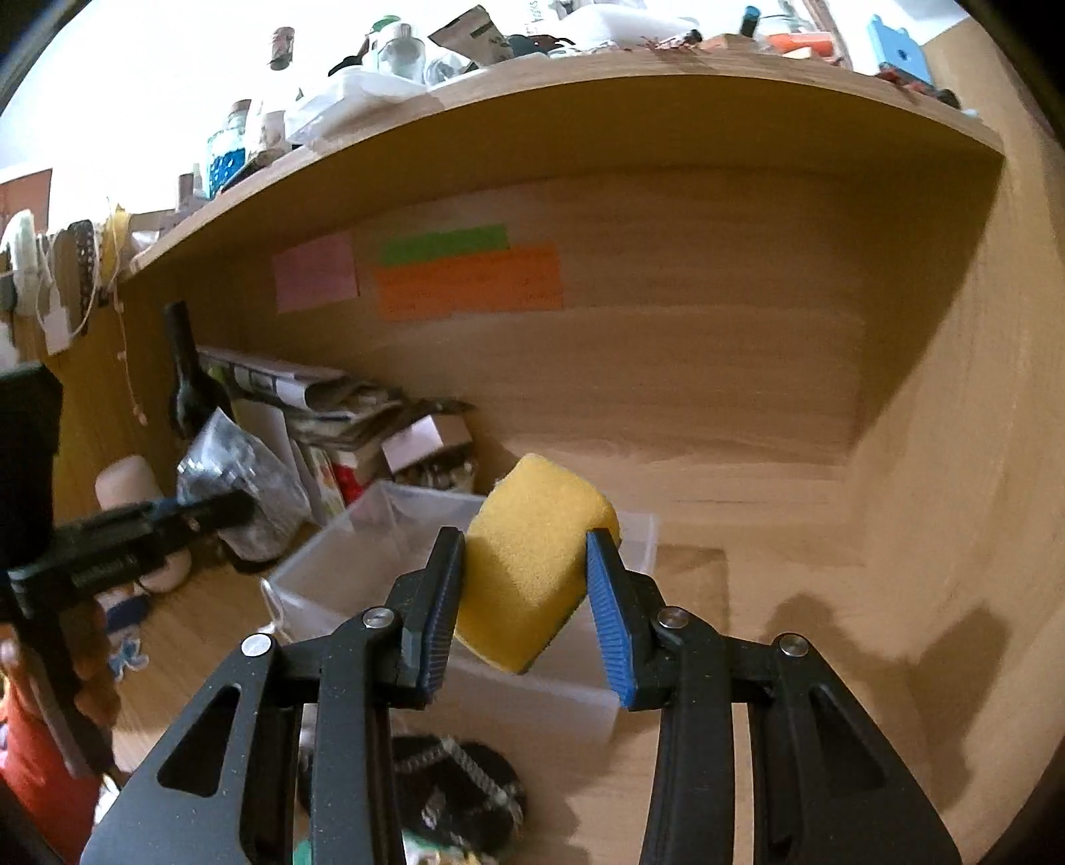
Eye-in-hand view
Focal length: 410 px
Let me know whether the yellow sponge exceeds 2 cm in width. yes
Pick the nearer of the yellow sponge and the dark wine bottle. the yellow sponge
